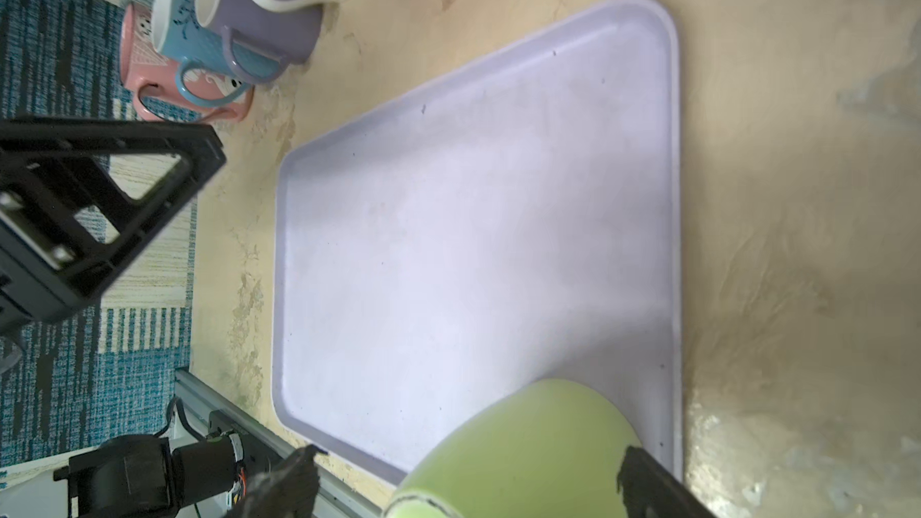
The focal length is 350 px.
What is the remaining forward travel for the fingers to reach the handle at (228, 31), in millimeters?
Close to 317 millimeters.

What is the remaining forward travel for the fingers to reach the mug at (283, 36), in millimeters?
Close to 341 millimeters.

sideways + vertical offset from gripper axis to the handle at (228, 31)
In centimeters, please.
It's 21.7 centimeters left and 13.3 centimeters up.

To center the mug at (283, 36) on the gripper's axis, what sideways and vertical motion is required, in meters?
Move the gripper 0.179 meters left and 0.132 meters up.

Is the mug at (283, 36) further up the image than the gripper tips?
Yes.

